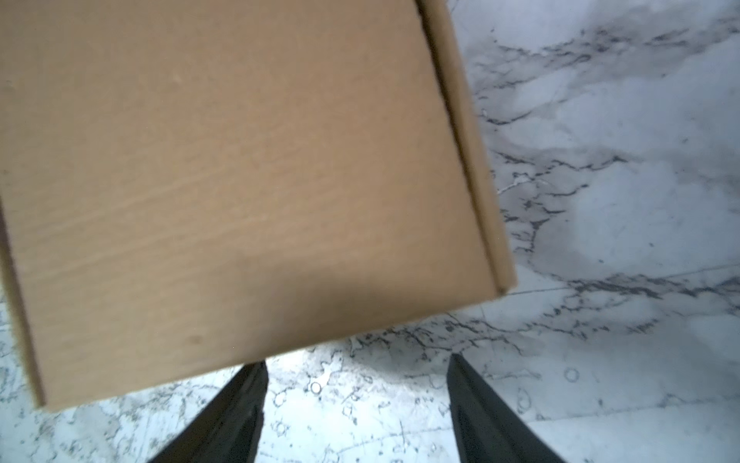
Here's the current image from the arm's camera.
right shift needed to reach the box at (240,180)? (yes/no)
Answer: No.
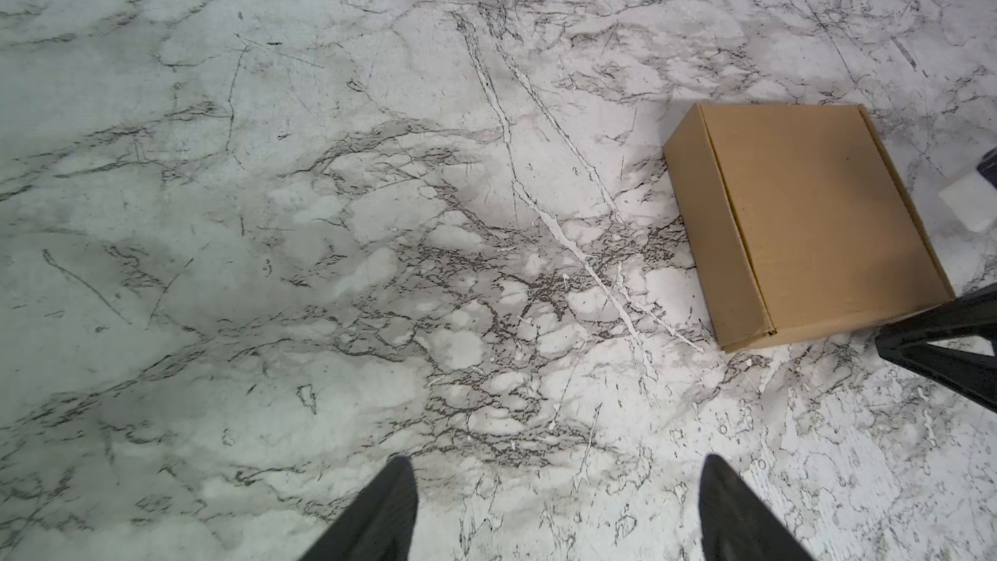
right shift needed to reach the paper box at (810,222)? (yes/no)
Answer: Yes.
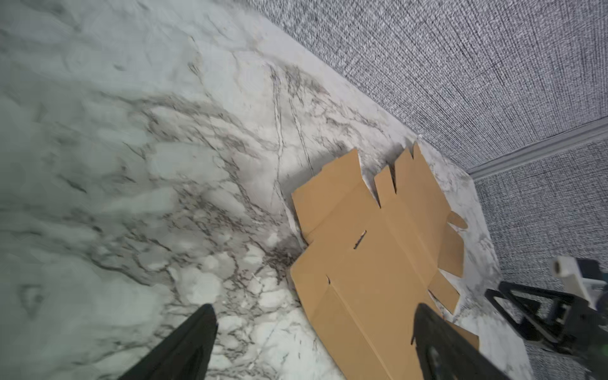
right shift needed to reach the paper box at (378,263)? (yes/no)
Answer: Yes.
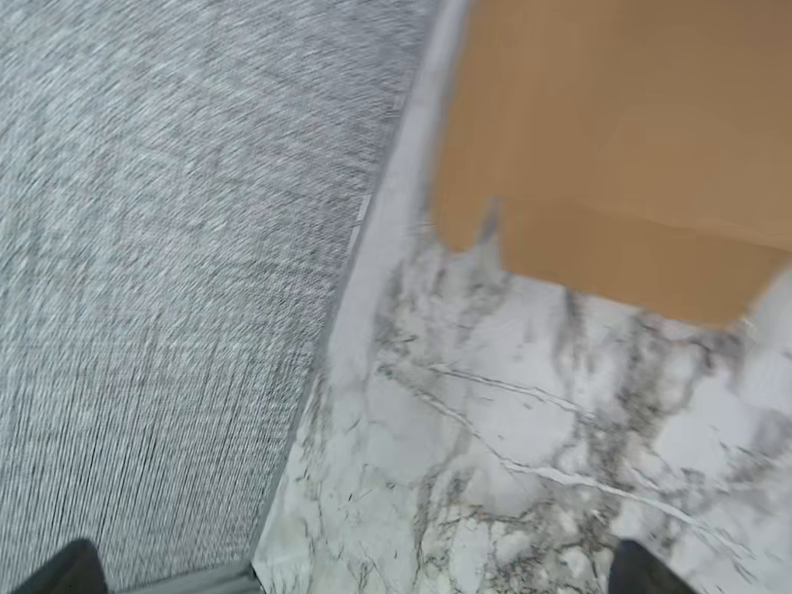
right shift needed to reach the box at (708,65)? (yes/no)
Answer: Yes.
